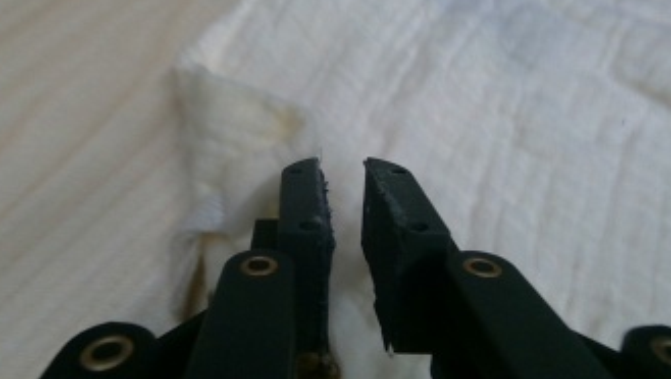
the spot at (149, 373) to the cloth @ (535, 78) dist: 6 inches
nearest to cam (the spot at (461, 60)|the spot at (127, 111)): the spot at (127, 111)
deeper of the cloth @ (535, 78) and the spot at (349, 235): the cloth @ (535, 78)
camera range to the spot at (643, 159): 6 inches
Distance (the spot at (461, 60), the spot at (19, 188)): 6 inches
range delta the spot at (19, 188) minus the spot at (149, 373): 2 inches
